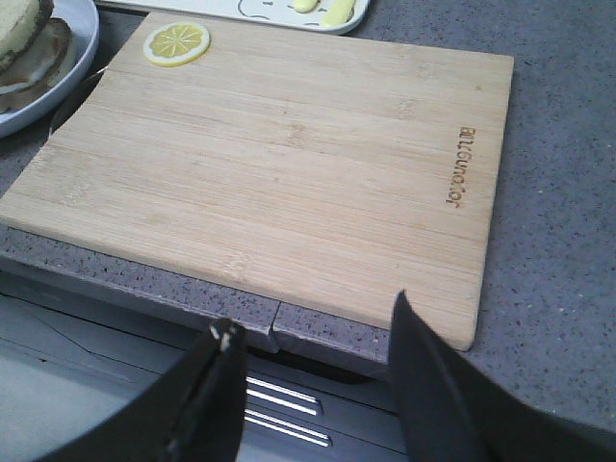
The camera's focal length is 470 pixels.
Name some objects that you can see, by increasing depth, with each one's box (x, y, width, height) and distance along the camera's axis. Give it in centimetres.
- wooden cutting board: [0, 13, 513, 335], 32.2 cm
- sandwich: [0, 0, 77, 114], 40.8 cm
- lemon slice: [143, 21, 67, 45], 41.3 cm

